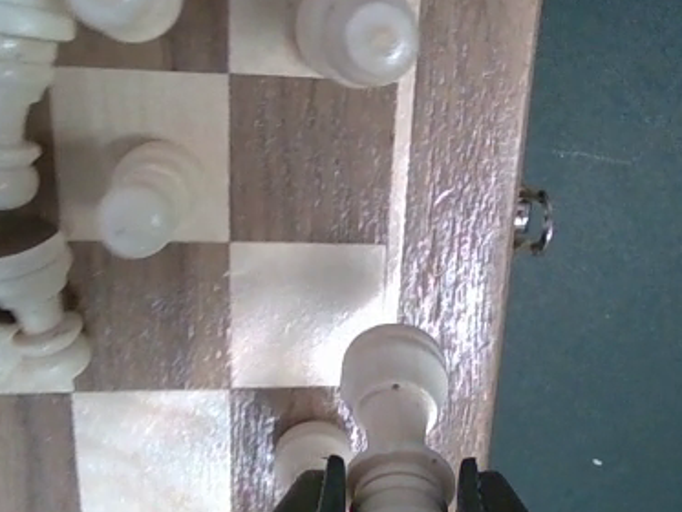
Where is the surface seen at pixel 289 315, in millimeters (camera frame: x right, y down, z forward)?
(-10, 12, 142)

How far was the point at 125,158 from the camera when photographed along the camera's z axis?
12.5 cm

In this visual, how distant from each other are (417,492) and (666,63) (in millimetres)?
123

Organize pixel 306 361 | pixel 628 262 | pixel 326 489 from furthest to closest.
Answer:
pixel 628 262 → pixel 306 361 → pixel 326 489

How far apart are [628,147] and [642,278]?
0.113 feet

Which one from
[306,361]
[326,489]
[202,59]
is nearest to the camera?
[326,489]

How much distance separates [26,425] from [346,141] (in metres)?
0.083

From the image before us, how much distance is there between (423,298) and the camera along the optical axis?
0.144 meters

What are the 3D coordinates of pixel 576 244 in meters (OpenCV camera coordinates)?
(0.057, -0.003, 0.169)

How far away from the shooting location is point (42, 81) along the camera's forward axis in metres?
0.114

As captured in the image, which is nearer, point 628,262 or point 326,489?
point 326,489

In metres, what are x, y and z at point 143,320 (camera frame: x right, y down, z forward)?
(-0.037, 0.012, 0.139)

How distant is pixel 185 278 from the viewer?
137 mm

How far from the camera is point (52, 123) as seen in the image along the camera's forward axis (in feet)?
0.413

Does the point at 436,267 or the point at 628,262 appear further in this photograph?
the point at 628,262

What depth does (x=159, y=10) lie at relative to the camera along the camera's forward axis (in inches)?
4.40

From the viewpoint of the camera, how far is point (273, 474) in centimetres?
15.1

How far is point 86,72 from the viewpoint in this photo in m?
0.124

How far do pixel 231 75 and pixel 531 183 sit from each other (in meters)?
0.074

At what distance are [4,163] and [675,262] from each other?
0.489 ft

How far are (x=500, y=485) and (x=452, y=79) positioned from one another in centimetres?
7.8

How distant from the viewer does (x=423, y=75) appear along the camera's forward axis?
13.0cm

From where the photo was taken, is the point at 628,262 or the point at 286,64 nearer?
the point at 286,64
